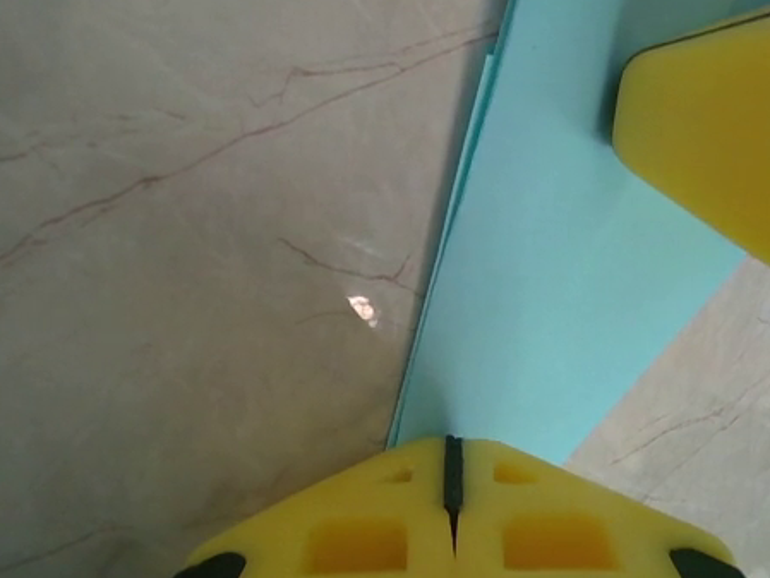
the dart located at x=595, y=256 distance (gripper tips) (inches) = 1.5
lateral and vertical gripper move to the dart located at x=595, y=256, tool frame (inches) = 0.9 to the right / 0.9 up
